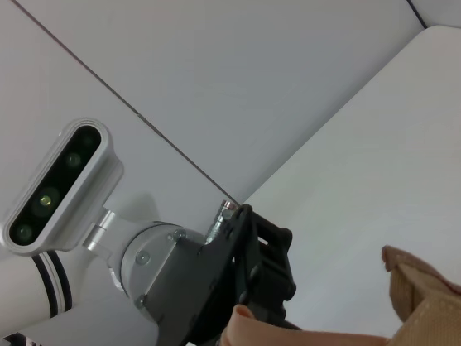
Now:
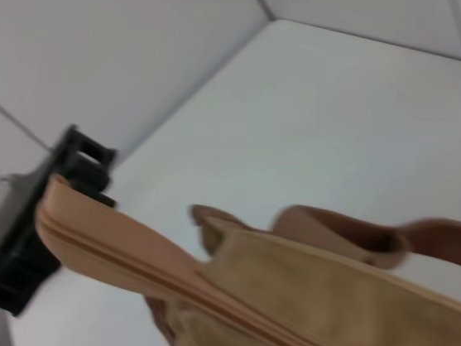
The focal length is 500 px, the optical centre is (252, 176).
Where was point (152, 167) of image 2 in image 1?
[303, 191]
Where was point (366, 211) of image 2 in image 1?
out of view
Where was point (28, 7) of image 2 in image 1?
[191, 34]
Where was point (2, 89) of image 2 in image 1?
[164, 113]
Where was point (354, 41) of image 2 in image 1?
out of view
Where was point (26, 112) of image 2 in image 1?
[185, 134]
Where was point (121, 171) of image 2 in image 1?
[271, 194]
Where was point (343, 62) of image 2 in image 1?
out of view
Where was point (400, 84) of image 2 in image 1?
out of view
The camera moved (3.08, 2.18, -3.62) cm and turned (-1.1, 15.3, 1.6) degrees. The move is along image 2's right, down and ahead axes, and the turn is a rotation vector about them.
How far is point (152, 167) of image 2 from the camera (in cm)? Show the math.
Same point in image 1: (303, 191)
Lens distortion: small
With the camera's turn undone = (303, 191) rotated by (1.1, -15.3, -1.6) degrees = (169, 182)
Parallax in x = 169 - 152 = 17 px
Pixels from centre = 169 - 252 = -83 px
Depth = (focal length * move right - pixels from centre * move ahead) / parallax = (500 * 3.08 - (-83) * (-3.62)) / 17 = (1540 - 300.46) / 17 = 1239.54 / 17 = 72.9 cm
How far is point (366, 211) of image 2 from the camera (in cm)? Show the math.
Same point in image 1: out of view, so can't triangulate
Depth ≈ 48.3 cm
